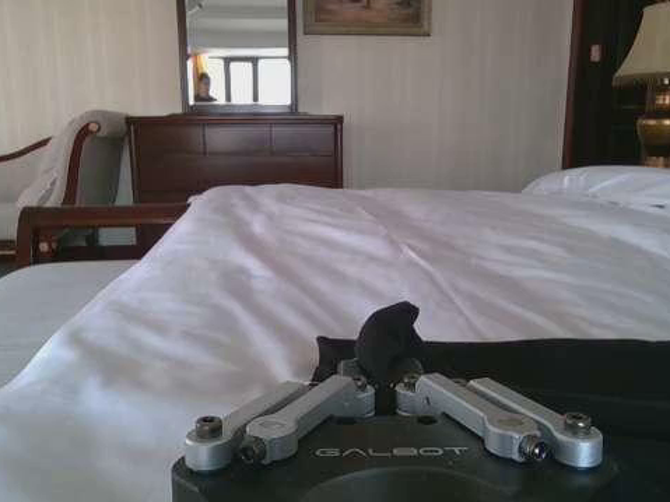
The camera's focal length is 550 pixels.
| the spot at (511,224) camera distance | 99cm |
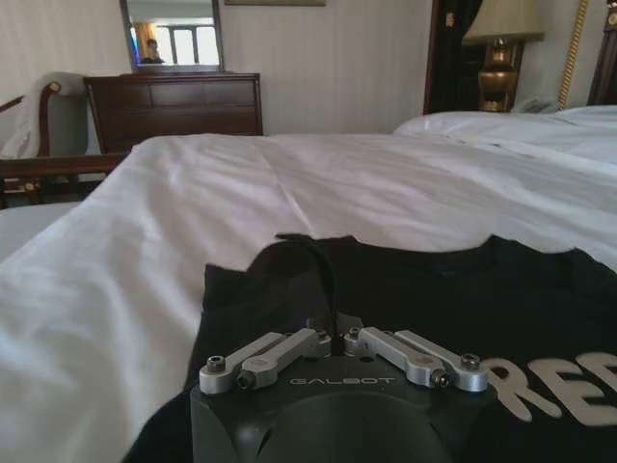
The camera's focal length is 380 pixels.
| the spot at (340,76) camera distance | 333cm |
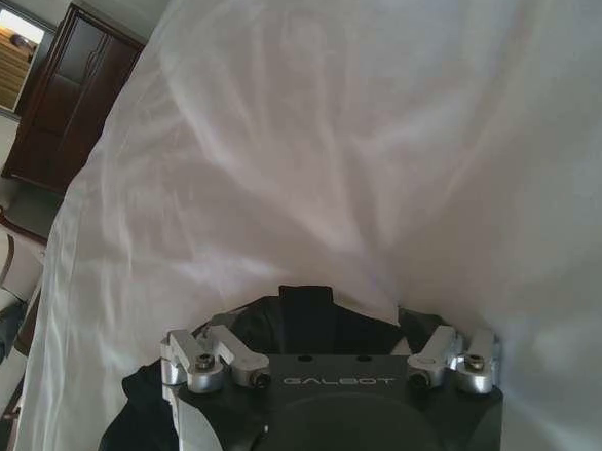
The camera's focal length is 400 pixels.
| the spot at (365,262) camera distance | 22cm |
